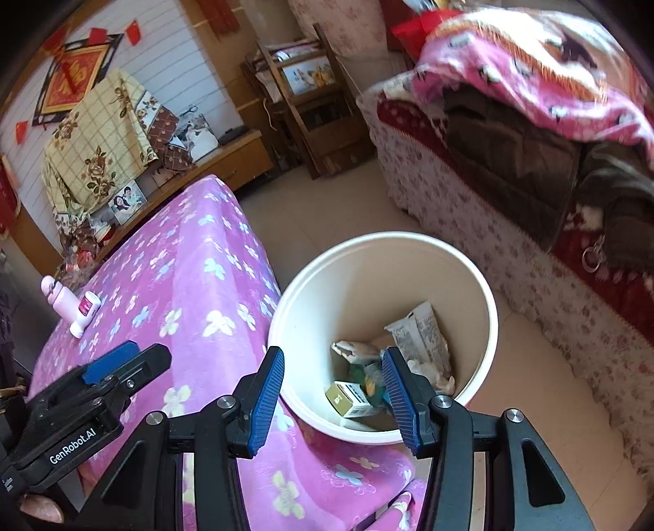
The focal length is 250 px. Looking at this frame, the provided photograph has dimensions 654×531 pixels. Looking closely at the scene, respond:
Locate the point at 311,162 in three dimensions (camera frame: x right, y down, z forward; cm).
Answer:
(-10.4, -71.9, 129.4)

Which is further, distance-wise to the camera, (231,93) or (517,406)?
(231,93)

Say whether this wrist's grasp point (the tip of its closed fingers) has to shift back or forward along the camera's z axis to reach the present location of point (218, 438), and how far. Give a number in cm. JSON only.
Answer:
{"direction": "back", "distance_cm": 7.2}

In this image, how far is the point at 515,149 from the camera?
0.272 metres

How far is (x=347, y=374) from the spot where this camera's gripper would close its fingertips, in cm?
37.3

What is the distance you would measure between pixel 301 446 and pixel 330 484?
0.049 metres

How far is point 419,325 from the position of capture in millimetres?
384

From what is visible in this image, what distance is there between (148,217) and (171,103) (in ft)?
2.530

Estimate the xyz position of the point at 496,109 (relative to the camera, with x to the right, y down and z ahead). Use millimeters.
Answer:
(284, -307, 272)

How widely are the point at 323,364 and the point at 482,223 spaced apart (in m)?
0.443

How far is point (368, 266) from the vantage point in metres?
0.371

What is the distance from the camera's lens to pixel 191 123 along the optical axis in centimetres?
119.4

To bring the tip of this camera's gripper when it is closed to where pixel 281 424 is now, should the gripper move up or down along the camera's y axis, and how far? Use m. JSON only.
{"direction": "down", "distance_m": 0.081}

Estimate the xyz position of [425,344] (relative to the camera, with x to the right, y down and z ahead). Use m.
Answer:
(0.154, 0.089, 0.381)

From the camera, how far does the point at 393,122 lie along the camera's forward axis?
490 mm

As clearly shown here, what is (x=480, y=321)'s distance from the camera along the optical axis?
0.249 meters

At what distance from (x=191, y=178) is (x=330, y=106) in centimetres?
90.5

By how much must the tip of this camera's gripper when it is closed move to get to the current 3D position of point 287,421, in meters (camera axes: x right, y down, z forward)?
(-0.041, 0.088, 0.084)

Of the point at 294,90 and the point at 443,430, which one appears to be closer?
the point at 443,430

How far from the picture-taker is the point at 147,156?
39.19 inches

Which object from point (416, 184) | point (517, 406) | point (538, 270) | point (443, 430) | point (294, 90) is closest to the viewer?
point (443, 430)

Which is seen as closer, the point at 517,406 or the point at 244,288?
the point at 244,288

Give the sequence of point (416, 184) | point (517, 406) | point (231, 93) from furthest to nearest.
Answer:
point (231, 93)
point (416, 184)
point (517, 406)

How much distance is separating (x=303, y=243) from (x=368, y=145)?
2.488 feet

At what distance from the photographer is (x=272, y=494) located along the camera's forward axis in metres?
0.119

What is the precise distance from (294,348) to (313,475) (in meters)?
0.175

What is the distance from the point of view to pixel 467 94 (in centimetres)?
27.8
